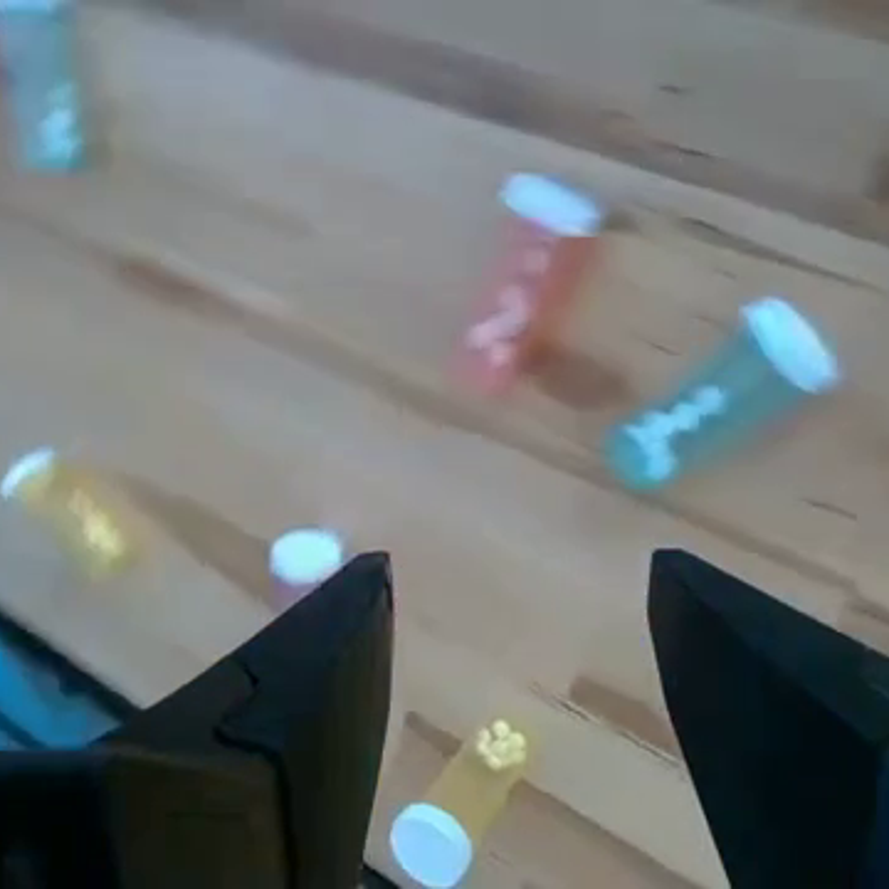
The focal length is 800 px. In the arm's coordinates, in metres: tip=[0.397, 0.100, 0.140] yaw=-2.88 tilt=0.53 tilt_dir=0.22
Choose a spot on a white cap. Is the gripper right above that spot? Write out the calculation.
White cap: at (784, 332)
Where the gripper would land: (745, 374)
Error right in the picture ≈ 0.008 m
Error up in the picture ≈ 0.011 m
Picture right, in the arm's axes = (cos(yaw), sin(yaw)) = (cos(-2.88), sin(-2.88)) = (-0.966, -0.259)
Picture up, in the arm's axes = (-sin(yaw), cos(yaw)) = (0.259, -0.966)
Move = error right × picture right + error up × picture up = 0.008 × (-0.966, -0.259) + 0.011 × (0.259, -0.966) = (-0.005, -0.013) m
Target = tip + move = (0.397, 0.100) + (-0.005, -0.013) = (0.392, 0.087) m
Length of the move = √((-0.005)² + (-0.013)²) = 0.014 m
Lined up (within 0.02 m)? 0.014 < 0.02, so yes
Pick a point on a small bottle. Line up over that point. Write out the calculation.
Small bottle: at (445, 823)
Where the gripper would land: (745, 374)
Error right in the picture ≈ -0.063 m
Error up in the picture ≈ -0.142 m
Picture right, in the arm's axes = (cos(yaw), sin(yaw)) = (cos(-2.88), sin(-2.88)) = (-0.966, -0.259)
Picture up, in the arm's axes = (-sin(yaw), cos(yaw)) = (0.259, -0.966)
Move = error right × picture right + error up × picture up = -0.063 × (-0.966, -0.259) + (-0.142) × (0.259, -0.966) = (0.024, 0.153) m
Target = tip + move = (0.397, 0.100) + (0.024, 0.153) = (0.421, 0.253) m
Length of the move = √(0.024² + 0.153²) = 0.155 m
Lined up to begin with (within 0.02 m)? 0.155 ≥ 0.02, so no
